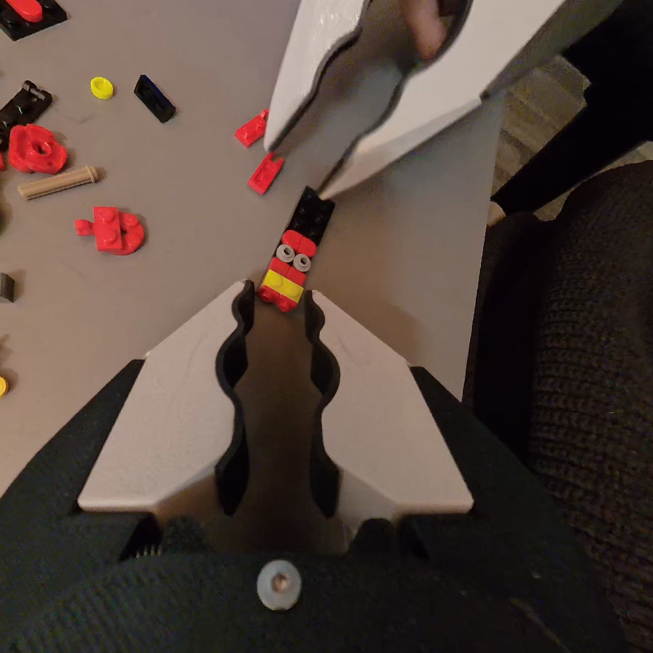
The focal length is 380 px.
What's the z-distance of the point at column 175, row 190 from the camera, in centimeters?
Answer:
14.6
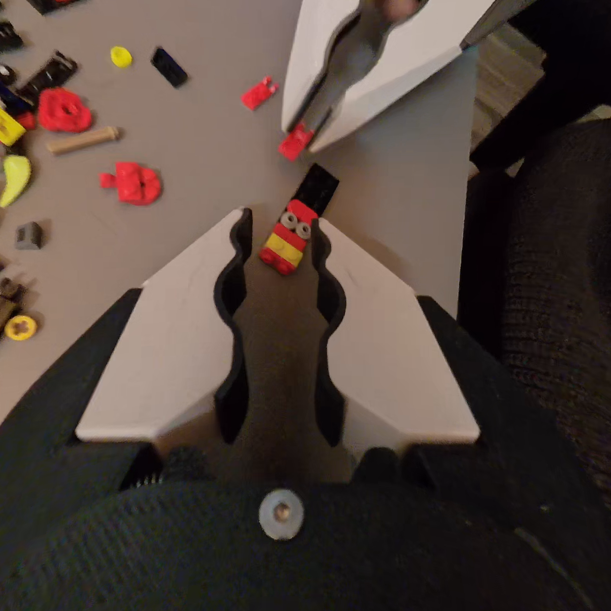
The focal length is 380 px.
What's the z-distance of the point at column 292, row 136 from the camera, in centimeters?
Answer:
14.7
